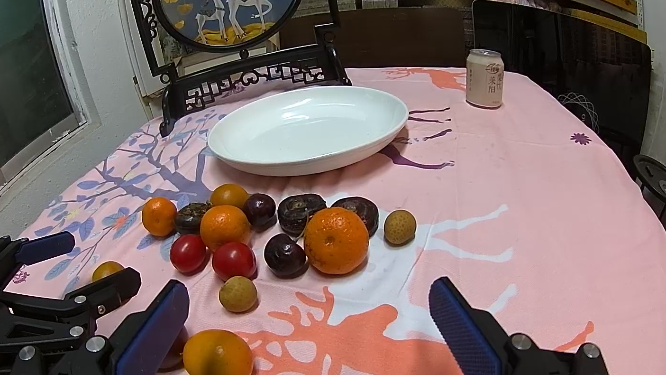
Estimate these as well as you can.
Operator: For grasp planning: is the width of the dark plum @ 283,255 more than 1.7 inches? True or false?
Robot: false
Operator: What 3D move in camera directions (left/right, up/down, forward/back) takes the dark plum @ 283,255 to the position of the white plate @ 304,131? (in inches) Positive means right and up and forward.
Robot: [0.4, 5.2, 7.8]
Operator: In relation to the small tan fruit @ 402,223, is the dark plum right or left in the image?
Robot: left
